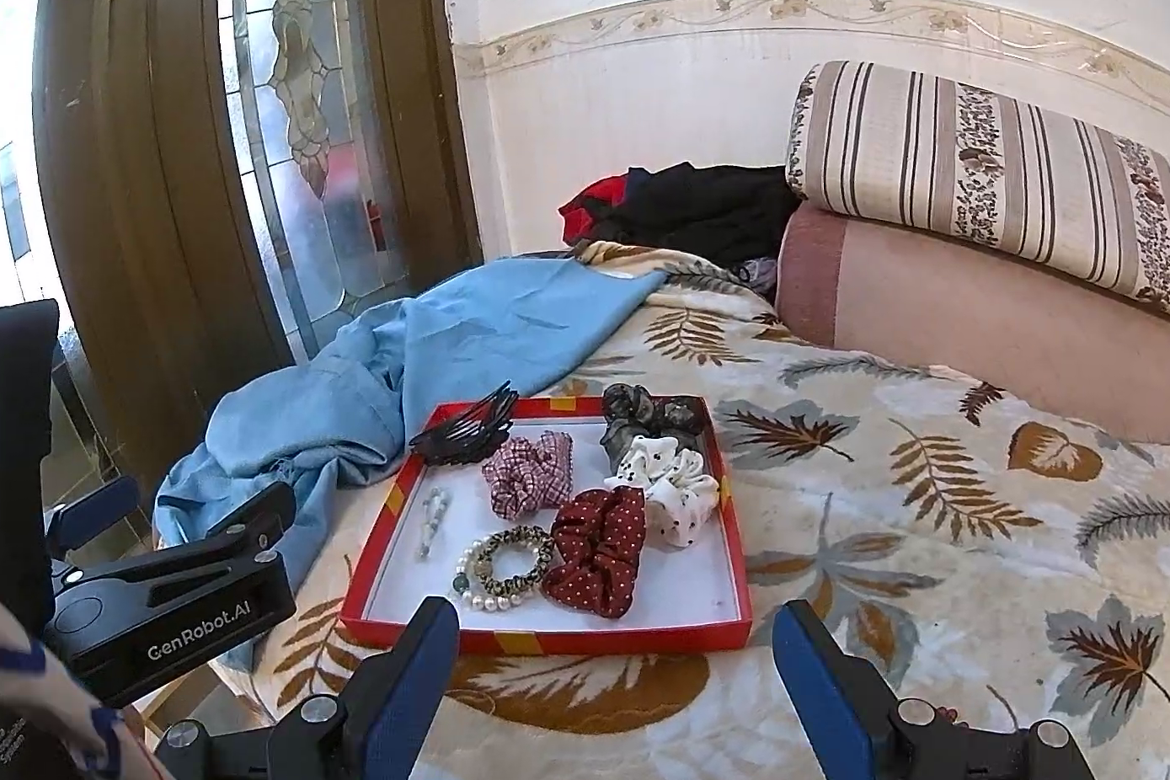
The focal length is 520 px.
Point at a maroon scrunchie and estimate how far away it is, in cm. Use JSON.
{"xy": [598, 534], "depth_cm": 34.0}
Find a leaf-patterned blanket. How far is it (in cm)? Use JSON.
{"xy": [1024, 564], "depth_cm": 31.7}
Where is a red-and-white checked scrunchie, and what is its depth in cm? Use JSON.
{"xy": [528, 477], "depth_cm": 38.0}
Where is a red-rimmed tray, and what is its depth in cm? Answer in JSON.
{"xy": [691, 599], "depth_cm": 33.2}
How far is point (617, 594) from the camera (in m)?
0.31
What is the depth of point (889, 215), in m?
0.54
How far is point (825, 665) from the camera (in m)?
0.09
